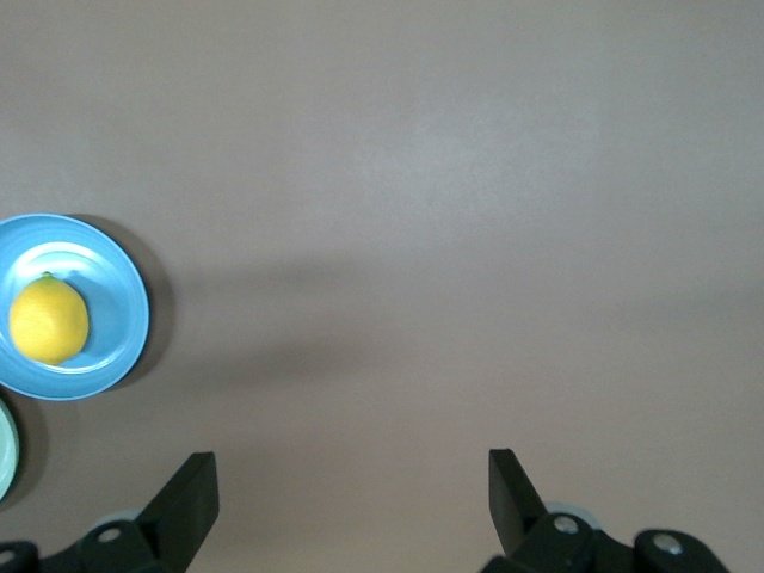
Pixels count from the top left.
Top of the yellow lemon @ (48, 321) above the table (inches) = 2.6
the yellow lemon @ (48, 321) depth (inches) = 17.4
